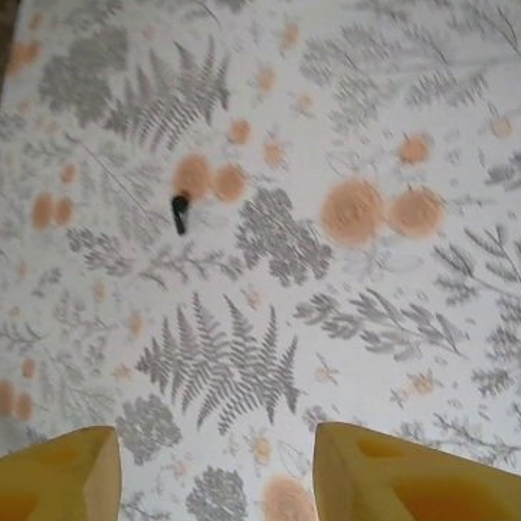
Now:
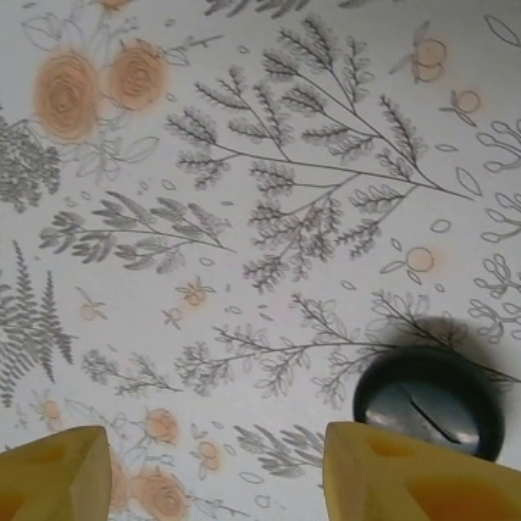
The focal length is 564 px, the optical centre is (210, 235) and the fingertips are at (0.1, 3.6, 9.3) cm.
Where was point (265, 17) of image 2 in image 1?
out of view
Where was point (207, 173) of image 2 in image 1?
[459, 295]
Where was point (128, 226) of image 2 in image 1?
[378, 318]
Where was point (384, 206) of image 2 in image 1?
out of view
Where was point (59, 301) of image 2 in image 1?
[298, 361]
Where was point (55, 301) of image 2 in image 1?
[294, 360]
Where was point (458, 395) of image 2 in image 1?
out of view
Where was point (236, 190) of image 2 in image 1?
[481, 313]
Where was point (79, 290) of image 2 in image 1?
[319, 356]
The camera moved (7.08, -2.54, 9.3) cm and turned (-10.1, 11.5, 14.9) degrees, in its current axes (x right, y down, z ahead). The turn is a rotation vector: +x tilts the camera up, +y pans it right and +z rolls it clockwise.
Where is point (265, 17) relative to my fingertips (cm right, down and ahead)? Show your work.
Match in image 1: out of view, so can't triangulate
Estimated depth ≈ 21.0 cm
Right of the camera = (x - centre x) * depth / focal length = (265 - 210) * 21.0 / 564 = 2.0 cm
Down from the camera = (y - centre y) * depth / focal length = (17 - 235) * 21.0 / 564 = -8.1 cm
From the fingertips = (right, down, depth) - fingertips = (2.0, -8.1, 21.0) - (0.1, 3.6, 9.3) = (1.9, -11.7, 11.7) cm
Between the fingers? no
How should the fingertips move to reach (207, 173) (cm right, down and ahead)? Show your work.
Match in image 1: (459, 295)
Lens distortion: small
Without the rotation = (459, 295) rotated by (10.1, -11.5, -14.9) degrees = (329, 147)
Shift in x = 329 - 207 = 122 px
Pixels from centre = 329 - 210 = 119 px
Depth = (focal length * move right - pixels from centre * move ahead) / shift = (564 * 7.08 - 119 * 9.3) / 122 = (3993.12 - 1106.7) / 122 = 2886.42 / 122 = 23.7 cm
Right of the camera = (x - centre x) * depth / focal length = (207 - 210) * 23.7 / 564 = -0.1 cm
Down from the camera = (y - centre y) * depth / focal length = (173 - 235) * 23.7 / 564 = -2.6 cm
From the fingertips = (right, down, depth) - fingertips = (-0.1, -2.6, 23.7) - (0.1, 3.6, 9.3) = (-0.2, -6.2, 14.4) cm
Between the fingers? no
